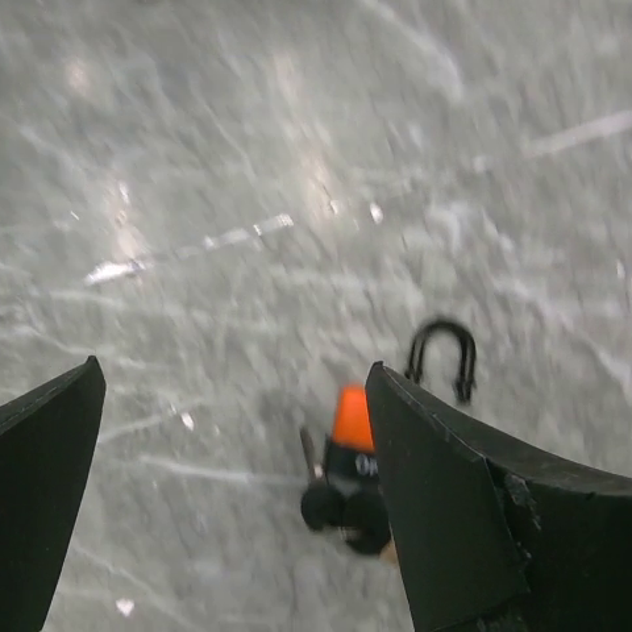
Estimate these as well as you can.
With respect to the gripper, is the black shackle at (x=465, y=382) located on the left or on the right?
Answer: The answer is right.
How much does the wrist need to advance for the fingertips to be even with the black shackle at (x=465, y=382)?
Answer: Still 5.6 centimeters.
